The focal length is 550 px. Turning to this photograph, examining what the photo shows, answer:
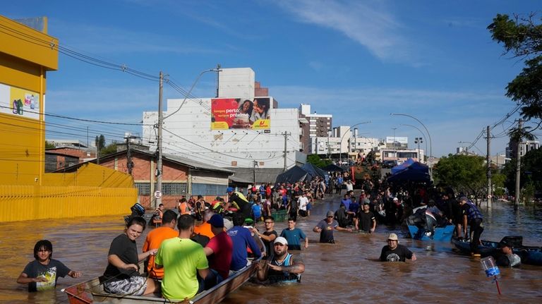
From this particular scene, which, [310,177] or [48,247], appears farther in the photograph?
[310,177]

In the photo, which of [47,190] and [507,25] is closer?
[507,25]

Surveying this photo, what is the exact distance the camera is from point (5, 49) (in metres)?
35.1

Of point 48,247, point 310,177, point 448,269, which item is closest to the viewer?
point 48,247

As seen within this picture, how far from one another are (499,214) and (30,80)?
35.9 m

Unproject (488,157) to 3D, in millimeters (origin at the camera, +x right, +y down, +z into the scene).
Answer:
(20226, 525, 51031)

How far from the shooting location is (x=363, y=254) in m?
17.1

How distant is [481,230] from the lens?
16203 mm

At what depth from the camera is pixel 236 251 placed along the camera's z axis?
10.2 metres

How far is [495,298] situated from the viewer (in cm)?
1083

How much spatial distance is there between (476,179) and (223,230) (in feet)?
197

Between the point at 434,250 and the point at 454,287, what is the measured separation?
644 cm

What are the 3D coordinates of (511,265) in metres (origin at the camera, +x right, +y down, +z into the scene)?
(6.19, 2.92, 14.14)

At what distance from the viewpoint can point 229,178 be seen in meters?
59.7

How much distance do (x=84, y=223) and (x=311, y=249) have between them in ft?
54.8

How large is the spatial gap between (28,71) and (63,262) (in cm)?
2763

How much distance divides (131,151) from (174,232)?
130 feet

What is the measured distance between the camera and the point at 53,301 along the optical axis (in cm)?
953

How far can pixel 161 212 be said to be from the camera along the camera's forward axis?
76.4 feet

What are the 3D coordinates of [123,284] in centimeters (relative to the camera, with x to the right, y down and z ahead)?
(-221, 199, 826)

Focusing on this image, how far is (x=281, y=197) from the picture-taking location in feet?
111

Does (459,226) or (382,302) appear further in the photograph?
(459,226)

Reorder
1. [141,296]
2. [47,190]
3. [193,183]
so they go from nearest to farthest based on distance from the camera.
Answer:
[141,296], [47,190], [193,183]
